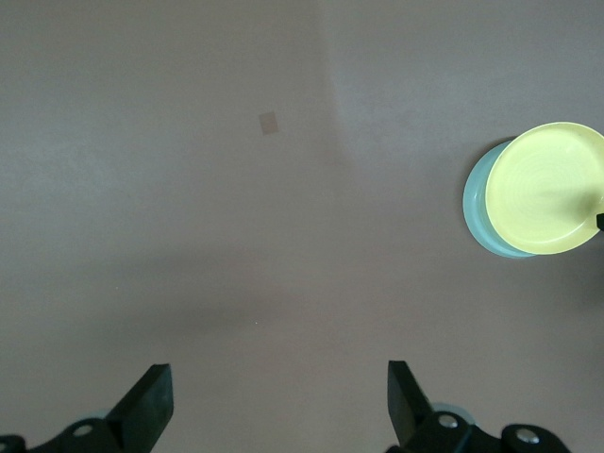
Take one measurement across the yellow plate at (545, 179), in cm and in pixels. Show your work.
True size ≈ 18.1 cm
Edges: (545, 125), (545, 253)
Size in the image = 253 − 125 = 128 px
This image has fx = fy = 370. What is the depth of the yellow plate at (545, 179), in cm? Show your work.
Depth = focal length × true size ÷ size in the image = 370 × 18.1 ÷ 128 = 52.3 cm
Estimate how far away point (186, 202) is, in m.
0.549
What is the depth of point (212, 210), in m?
0.551
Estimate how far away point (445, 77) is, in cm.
52.7
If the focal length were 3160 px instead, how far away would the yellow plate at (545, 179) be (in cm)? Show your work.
Depth = focal length × true size ÷ size in the image = 3160 × 18.1 ÷ 128 = 446.8 cm
